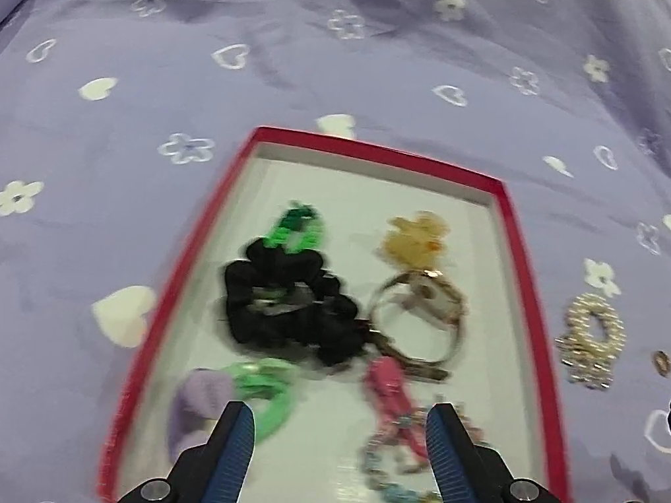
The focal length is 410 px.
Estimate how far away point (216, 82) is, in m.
0.341
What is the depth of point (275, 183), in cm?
29.9
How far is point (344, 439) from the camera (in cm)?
19.4
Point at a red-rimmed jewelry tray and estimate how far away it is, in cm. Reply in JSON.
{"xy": [309, 499], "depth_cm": 17.4}
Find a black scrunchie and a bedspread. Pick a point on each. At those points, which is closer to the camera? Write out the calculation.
Black scrunchie: at (326, 323), depth ~ 20.5 cm
Bedspread: at (458, 19), depth ~ 40.2 cm
Compare the depths: 20.5 < 40.2
Closer: black scrunchie
